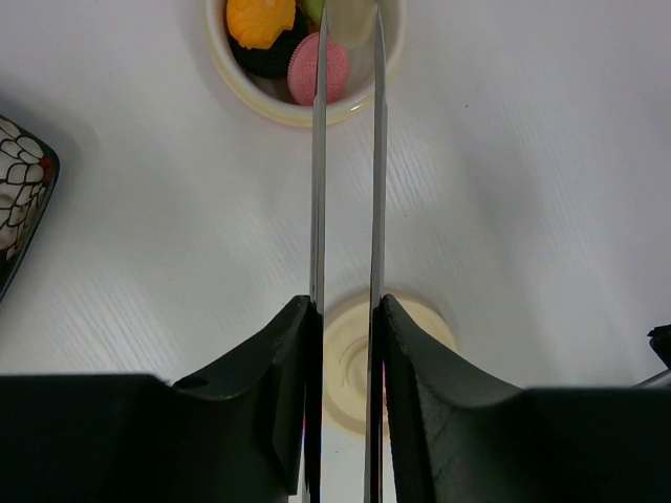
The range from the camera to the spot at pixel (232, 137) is 0.277 meters.
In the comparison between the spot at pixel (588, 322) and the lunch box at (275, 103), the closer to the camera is the lunch box at (275, 103).
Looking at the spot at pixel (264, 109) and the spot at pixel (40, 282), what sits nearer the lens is the spot at pixel (264, 109).
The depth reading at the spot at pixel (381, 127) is 0.287 meters.
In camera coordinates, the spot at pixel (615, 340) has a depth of 0.349 meters.
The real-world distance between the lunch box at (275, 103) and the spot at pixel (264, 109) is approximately 0.008 meters.
